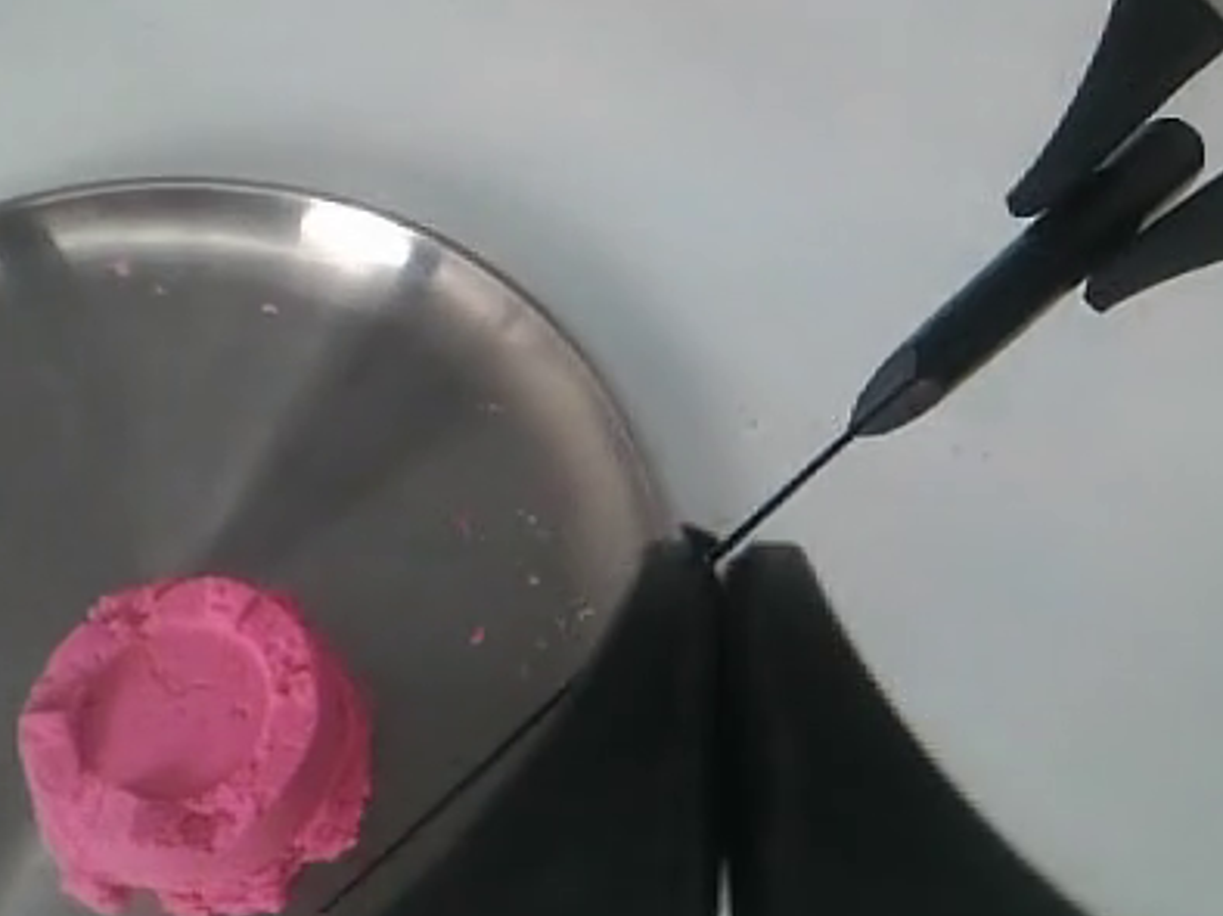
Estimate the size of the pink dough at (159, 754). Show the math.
Physical span ≈ 7.7 cm
Edge pixels: (26, 774), (367, 725)
Span in the image = √((367 − 26)² + (774 − 725)²) = 345 px
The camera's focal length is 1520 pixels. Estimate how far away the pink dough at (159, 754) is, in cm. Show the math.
Distance = focal length × physical span ÷ span in the image = 1520 × 7.7 ÷ 345 = 33.9 cm
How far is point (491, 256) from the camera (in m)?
0.466
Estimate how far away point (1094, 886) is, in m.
0.387
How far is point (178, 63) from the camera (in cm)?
48.8
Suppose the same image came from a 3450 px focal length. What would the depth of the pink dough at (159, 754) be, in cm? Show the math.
Distance = focal length × physical span ÷ span in the image = 3450 × 7.7 ÷ 345 = 77.0 cm
